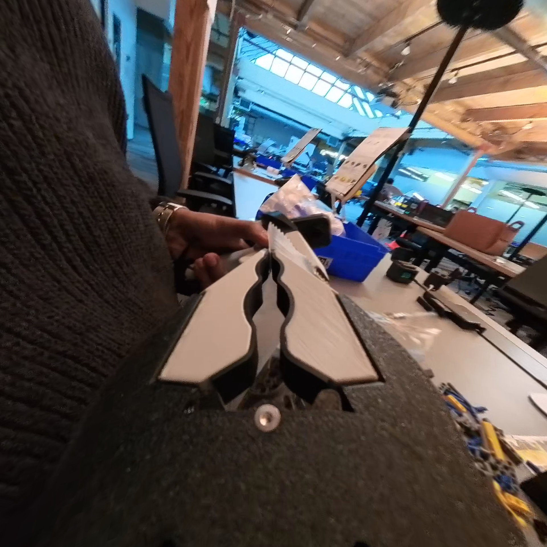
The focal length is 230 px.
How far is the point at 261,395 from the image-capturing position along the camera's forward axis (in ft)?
0.764

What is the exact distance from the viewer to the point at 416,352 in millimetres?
399

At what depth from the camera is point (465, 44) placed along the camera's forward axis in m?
3.738

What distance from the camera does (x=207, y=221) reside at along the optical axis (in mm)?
253

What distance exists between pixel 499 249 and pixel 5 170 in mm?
2818

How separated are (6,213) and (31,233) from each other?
0.010 m

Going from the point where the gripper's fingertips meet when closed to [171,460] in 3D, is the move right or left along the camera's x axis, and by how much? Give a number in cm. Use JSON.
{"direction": "left", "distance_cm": 2.0}

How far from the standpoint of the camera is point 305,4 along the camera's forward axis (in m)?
4.244

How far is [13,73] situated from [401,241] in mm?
3383

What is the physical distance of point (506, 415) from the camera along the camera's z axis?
33.3 centimetres

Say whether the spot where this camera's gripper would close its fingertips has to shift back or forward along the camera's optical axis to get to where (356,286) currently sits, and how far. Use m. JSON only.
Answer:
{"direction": "forward", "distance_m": 0.409}

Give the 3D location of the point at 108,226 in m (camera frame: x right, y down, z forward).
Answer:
(-0.094, -0.027, 0.131)

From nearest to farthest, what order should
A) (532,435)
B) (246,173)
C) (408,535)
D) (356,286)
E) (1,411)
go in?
(408,535) → (1,411) → (532,435) → (356,286) → (246,173)

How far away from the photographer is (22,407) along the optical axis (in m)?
0.080

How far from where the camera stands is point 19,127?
90 millimetres

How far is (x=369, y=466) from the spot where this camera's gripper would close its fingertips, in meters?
0.121

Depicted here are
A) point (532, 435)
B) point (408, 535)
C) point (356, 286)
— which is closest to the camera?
point (408, 535)

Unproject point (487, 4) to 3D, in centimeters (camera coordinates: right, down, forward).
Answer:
(109.5, -137.6, 117.5)

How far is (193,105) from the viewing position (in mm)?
1508

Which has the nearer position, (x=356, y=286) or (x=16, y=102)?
(x=16, y=102)

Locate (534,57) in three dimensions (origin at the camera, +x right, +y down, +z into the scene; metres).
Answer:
(3.383, -2.796, 2.977)

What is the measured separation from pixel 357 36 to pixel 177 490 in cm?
698.9

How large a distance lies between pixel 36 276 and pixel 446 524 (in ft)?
0.474

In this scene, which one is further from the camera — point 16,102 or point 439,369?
point 439,369

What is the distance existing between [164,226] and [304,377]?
0.757 ft

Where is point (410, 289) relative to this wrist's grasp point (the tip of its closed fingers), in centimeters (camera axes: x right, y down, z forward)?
(40.3, 6.2, 52.0)

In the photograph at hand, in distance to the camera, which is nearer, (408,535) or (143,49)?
(408,535)
